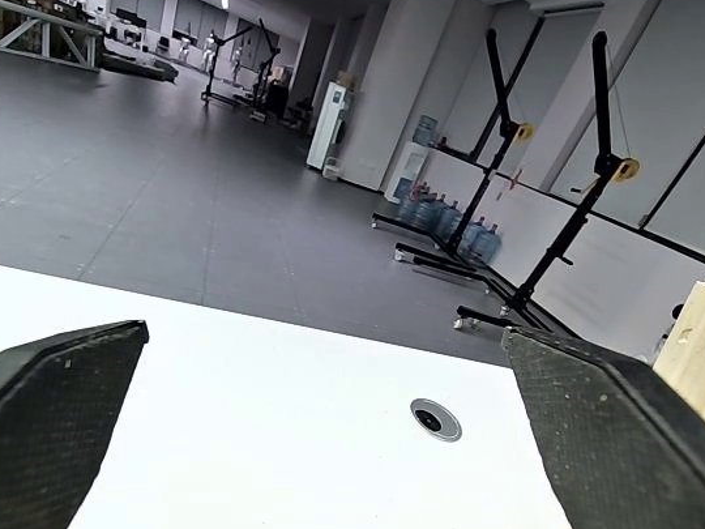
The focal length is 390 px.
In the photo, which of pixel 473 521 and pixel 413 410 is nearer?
pixel 473 521

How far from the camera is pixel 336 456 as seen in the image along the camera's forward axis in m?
0.32

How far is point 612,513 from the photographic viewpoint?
0.06m

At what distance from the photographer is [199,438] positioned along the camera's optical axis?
0.28m

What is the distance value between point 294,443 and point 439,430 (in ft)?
0.54

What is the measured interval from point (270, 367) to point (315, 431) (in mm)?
85

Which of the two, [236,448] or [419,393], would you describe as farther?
[419,393]

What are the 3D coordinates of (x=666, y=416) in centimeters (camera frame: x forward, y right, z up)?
(5.5, 4.4, -2.1)

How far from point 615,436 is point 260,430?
11.72 inches

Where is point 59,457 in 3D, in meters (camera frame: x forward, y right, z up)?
(0.062, -0.049, -0.032)

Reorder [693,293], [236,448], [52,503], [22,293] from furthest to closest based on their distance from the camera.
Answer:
[22,293]
[236,448]
[693,293]
[52,503]

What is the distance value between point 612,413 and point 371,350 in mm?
436

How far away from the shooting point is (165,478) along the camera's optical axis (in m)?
0.25

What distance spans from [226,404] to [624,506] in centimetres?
31.6

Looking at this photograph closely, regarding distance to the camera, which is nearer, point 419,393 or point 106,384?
point 106,384

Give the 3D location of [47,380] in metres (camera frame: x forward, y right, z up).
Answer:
(0.060, -0.049, -0.019)

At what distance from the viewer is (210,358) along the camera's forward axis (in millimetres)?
366

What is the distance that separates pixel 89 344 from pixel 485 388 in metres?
0.52

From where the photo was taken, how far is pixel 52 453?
0.06m

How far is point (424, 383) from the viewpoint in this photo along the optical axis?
46.8 cm

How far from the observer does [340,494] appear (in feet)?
0.93

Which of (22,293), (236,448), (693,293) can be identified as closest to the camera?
(693,293)

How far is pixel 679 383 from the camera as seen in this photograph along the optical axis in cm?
17.4
